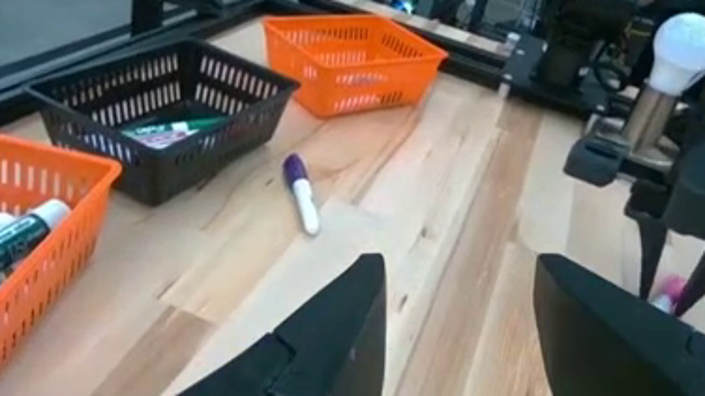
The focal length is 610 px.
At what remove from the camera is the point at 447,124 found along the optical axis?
591mm

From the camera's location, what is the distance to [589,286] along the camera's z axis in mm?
89

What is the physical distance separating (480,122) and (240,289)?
0.346 m

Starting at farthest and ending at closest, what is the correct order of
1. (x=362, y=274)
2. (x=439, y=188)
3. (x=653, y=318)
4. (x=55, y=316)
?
1. (x=439, y=188)
2. (x=55, y=316)
3. (x=362, y=274)
4. (x=653, y=318)

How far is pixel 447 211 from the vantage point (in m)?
0.462

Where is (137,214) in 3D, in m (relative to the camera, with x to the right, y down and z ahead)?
(-0.133, 0.010, 0.395)

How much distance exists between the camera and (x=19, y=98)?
452mm

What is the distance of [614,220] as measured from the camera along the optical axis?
49.8cm

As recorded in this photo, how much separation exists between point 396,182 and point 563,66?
29.9 cm

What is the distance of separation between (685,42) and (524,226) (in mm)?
250

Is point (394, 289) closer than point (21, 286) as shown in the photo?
No

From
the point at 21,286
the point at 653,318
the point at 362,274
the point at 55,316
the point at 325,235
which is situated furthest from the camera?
the point at 325,235

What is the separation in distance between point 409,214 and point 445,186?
2.32 inches

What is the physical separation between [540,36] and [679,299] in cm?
49.9

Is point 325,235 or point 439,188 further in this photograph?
point 439,188

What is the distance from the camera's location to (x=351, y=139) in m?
0.528

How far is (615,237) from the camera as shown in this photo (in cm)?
47.5

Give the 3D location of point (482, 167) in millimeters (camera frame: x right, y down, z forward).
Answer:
(116, -27, 530)

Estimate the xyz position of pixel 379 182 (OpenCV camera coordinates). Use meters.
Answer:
(0.022, -0.012, 0.478)

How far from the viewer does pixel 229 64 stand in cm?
49.5

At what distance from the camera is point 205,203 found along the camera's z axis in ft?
1.368

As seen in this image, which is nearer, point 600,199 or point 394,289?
point 394,289
